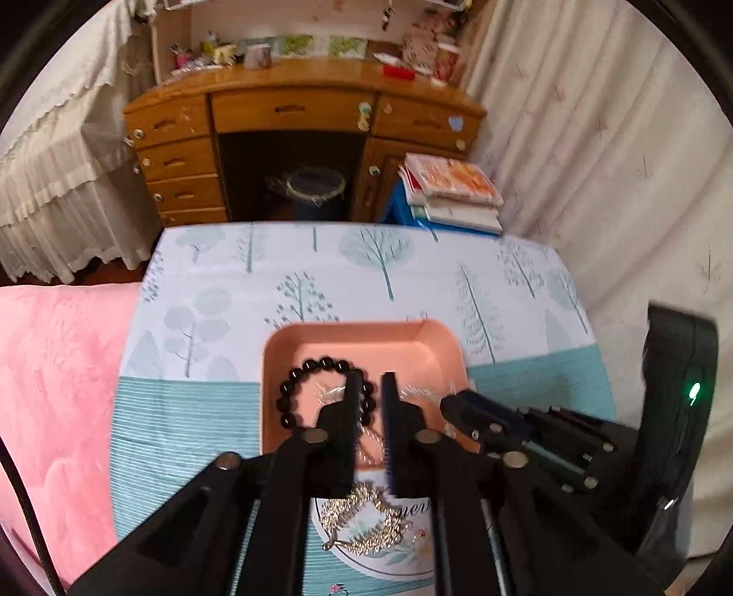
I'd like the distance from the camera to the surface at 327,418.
about 9.0 cm
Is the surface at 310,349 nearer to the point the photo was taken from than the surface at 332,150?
yes
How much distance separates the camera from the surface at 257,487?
about 6.4 cm
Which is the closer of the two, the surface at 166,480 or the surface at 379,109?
the surface at 166,480
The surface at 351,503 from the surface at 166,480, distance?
about 18.1 cm
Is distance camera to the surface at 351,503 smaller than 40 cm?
yes
